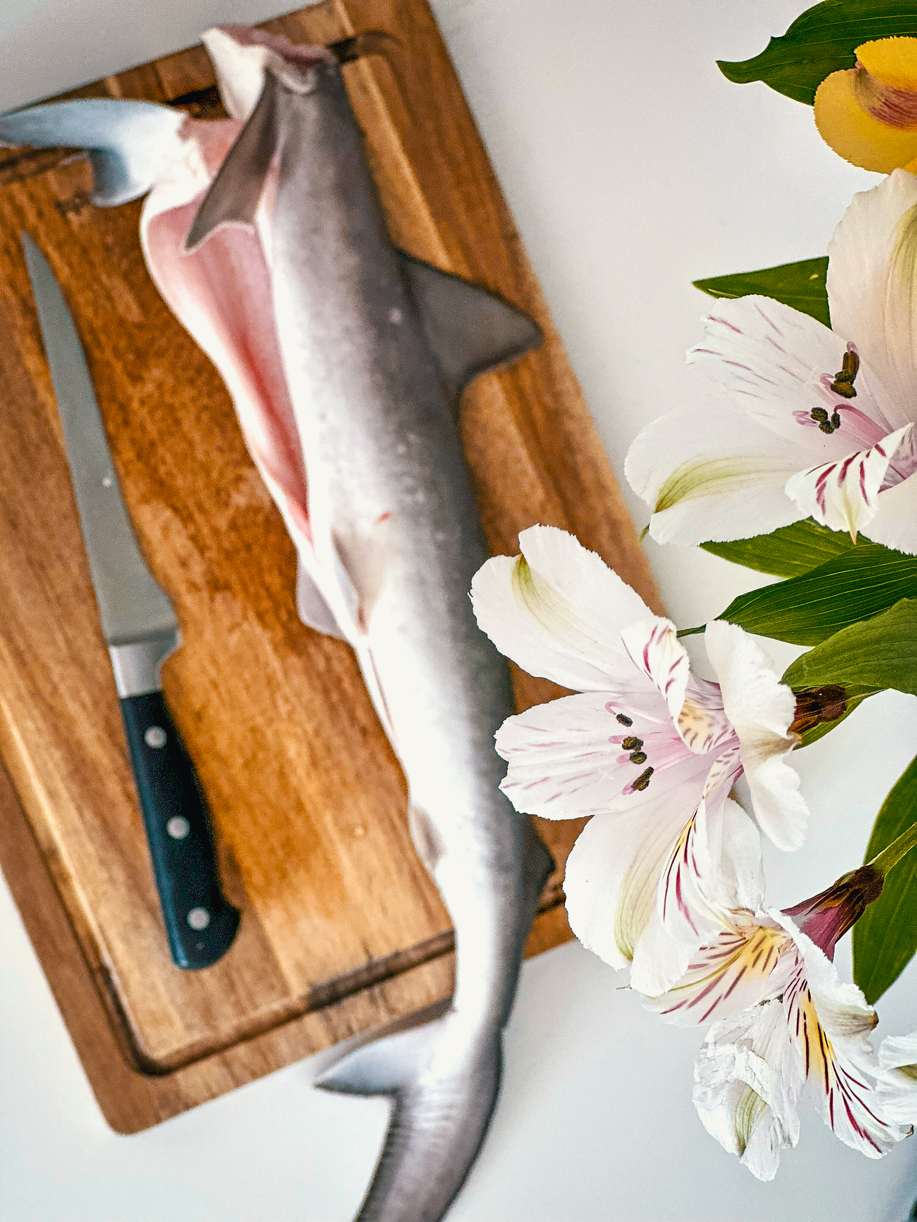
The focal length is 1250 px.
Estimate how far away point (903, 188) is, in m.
0.20
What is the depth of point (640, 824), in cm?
22.3
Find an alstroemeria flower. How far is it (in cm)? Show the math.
Location: (637, 750)
Endpoints: (549, 527), (707, 934)
Apparent size = sqrt((707 - 549)**2 + (934 - 527)**2) = 437 px
Physical size ~ 7.7 cm
Depth = focal length * physical size / apparent size = 1250 * 7.7 / 437 = 22.0 cm
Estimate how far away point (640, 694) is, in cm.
22.4
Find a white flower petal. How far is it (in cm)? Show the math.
Location: (760, 730)
Endpoints: (724, 620), (795, 847)
Apparent size = sqrt((795 - 724)**2 + (847 - 620)**2) = 238 px
Physical size ~ 3.8 cm
Depth = focal length * physical size / apparent size = 1250 * 3.8 / 238 = 20.0 cm
